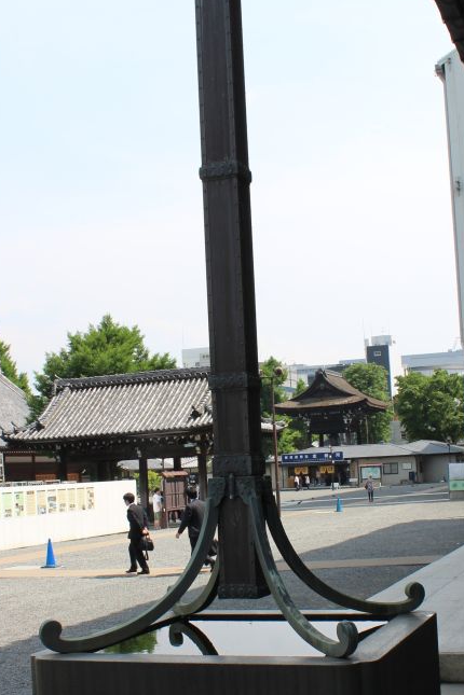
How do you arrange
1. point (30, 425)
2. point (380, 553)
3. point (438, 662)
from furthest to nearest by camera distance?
point (30, 425), point (380, 553), point (438, 662)

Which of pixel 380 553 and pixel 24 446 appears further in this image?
pixel 24 446

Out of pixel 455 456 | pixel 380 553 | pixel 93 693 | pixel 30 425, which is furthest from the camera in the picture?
pixel 455 456

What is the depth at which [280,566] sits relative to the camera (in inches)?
639

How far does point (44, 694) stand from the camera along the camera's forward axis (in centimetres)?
362

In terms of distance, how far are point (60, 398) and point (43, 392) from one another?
14130 mm

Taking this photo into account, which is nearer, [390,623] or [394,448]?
[390,623]

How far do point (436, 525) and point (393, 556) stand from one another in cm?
862

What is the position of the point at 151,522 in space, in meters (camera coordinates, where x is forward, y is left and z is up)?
(32.82, 2.91, -6.32)

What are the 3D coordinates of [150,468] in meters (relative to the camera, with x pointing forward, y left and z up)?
(56.89, 5.08, -7.56)

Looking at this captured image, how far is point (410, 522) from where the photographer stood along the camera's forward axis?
27.4m

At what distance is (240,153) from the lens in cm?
417

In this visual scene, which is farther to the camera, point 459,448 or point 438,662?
point 459,448

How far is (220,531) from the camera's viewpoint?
3.90 m

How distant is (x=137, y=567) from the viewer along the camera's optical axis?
17.2 m

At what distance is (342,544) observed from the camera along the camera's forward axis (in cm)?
2068

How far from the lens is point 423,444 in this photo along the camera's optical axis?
7726 centimetres

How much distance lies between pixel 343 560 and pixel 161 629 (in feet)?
40.8

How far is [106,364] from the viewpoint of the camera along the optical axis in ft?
161

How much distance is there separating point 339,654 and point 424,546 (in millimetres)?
15875

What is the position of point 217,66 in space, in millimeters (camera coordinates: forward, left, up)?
(4265, 65, 1256)

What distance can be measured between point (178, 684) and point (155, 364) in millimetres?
49044

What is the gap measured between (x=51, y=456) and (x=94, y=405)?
3.47 metres
